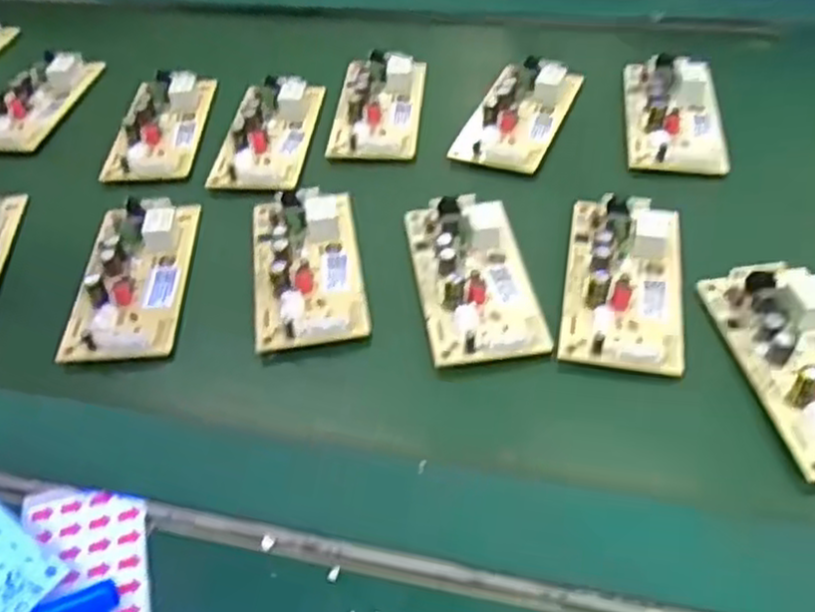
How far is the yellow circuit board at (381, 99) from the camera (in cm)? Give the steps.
Edge pixels: (375, 49), (375, 160)
Real span: about 7.4 cm
Apparent span = 160 - 49 = 111 px
Focal length: about 750 px
Distance = focal length * real span / apparent span = 750 * 7.4 / 111 = 50.0 cm
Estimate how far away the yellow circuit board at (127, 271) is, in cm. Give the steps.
Edge pixels: (146, 199), (112, 361)
Real span: about 8.9 cm
Apparent span = sqrt((146 - 112)^2 + (361 - 199)^2) = 166 px
Distance = focal length * real span / apparent span = 750 * 8.9 / 166 = 40.2 cm
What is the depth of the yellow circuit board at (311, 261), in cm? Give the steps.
Edge pixels: (313, 187), (313, 346)
Real span: about 8.4 cm
Apparent span = 346 - 187 = 159 px
Distance = focal length * real span / apparent span = 750 * 8.4 / 159 = 39.6 cm
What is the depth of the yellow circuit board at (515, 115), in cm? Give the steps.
Edge pixels: (546, 59), (487, 167)
Real span: about 7.9 cm
Apparent span = sqrt((546 - 487)^2 + (167 - 59)^2) = 123 px
Distance = focal length * real span / apparent span = 750 * 7.9 / 123 = 48.2 cm
